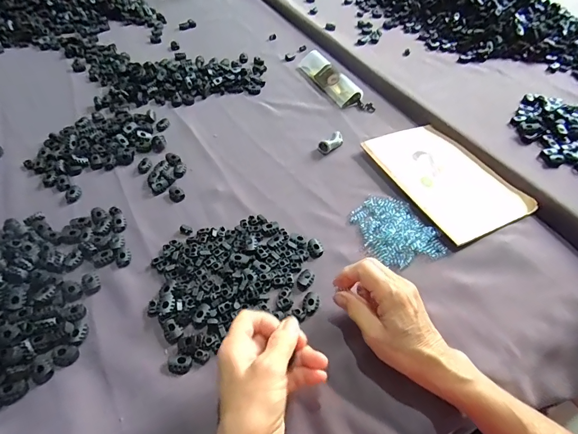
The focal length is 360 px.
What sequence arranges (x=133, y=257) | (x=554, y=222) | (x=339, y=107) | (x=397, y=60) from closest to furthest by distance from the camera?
(x=133, y=257), (x=554, y=222), (x=339, y=107), (x=397, y=60)

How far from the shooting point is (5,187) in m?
0.48

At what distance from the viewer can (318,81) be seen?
673 mm

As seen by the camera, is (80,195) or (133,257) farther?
(80,195)

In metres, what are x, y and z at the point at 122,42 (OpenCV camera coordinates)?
(-0.347, -0.363, 0.749)

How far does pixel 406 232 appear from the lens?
449mm

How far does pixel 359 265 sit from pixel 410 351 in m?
0.09

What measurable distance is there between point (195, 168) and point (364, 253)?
0.874 ft

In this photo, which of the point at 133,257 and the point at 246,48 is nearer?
the point at 133,257

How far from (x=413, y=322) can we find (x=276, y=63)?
58.8 cm

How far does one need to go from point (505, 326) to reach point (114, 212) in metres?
0.47

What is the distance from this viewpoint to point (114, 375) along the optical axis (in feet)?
1.10

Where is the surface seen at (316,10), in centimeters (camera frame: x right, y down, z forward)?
(6.5, -48.8, 85.4)

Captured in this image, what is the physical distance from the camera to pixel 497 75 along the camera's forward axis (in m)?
0.69

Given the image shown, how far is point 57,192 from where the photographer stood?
47.7 cm

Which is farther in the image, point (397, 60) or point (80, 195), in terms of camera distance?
point (397, 60)

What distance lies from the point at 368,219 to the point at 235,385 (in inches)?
11.04

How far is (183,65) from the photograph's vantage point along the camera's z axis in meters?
0.67

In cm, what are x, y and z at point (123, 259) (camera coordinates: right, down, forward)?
(-18.9, 4.8, 41.1)

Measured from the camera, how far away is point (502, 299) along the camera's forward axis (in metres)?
0.39

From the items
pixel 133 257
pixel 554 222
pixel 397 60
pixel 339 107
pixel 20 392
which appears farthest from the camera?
pixel 397 60

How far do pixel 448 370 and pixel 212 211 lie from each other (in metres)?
0.32

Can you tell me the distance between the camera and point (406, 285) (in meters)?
0.33
